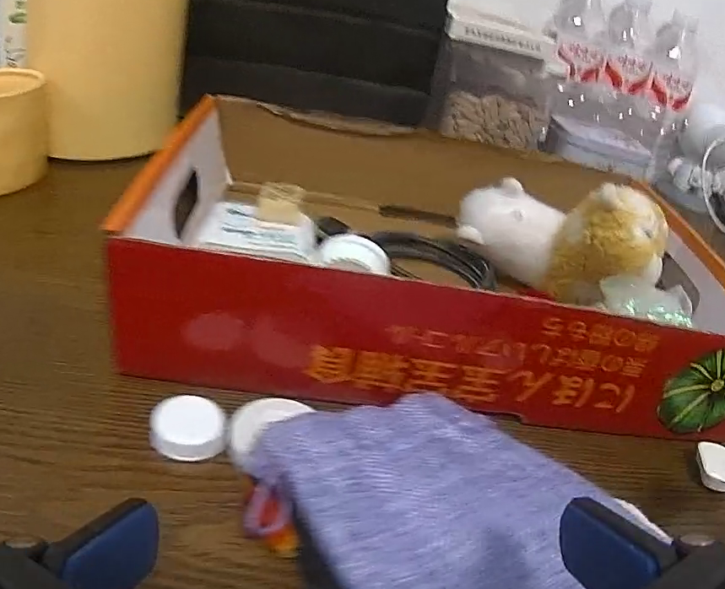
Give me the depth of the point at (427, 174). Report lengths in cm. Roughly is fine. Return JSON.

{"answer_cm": 45}

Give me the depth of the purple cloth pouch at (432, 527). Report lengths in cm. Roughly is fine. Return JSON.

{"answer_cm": 18}

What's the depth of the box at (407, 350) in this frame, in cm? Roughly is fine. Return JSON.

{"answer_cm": 26}

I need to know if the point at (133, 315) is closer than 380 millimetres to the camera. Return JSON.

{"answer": true}

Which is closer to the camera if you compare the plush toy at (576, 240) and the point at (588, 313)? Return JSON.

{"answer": "point at (588, 313)"}

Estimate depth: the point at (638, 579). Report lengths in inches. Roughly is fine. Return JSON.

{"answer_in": 4}

